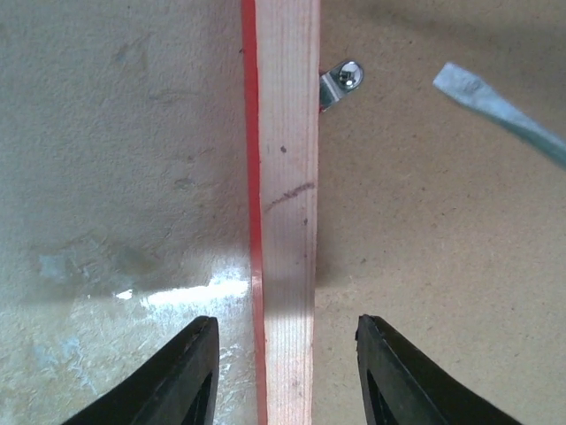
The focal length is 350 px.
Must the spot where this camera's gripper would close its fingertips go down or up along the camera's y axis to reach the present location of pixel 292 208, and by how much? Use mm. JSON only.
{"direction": "up", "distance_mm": 35}

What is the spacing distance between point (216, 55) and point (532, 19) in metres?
0.093

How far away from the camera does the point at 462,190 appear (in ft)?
0.370

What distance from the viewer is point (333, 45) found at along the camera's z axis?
8.9cm

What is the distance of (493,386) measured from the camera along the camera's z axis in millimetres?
147

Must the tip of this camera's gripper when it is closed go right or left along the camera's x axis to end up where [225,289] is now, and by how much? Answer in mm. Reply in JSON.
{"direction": "left", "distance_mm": 21}

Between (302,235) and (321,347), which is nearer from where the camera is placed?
(302,235)

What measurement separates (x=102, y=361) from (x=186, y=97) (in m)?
0.088

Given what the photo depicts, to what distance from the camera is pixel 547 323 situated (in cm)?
14.5

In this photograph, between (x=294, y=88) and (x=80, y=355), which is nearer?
(x=294, y=88)

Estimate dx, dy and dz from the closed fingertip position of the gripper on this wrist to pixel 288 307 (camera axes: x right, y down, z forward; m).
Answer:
(0.000, -0.007, 0.002)

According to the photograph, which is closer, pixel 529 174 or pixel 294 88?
pixel 294 88

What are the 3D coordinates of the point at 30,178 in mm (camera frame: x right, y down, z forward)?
(-67, -9, 90)

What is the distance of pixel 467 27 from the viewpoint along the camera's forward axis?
0.096 metres

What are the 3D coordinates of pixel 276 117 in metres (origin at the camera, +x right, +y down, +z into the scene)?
(-0.002, -0.023, 0.082)

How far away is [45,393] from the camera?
11.0cm

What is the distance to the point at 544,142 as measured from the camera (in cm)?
11.5

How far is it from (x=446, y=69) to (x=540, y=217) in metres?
0.069

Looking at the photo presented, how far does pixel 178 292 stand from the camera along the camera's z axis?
0.111 meters

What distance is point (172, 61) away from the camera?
0.090 metres

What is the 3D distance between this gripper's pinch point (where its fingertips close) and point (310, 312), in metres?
0.009

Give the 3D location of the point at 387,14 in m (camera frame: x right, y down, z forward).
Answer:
(0.027, -0.052, 0.090)

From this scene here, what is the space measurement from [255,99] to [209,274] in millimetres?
57

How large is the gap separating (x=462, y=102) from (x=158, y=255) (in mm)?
103

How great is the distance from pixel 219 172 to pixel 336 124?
0.119 feet
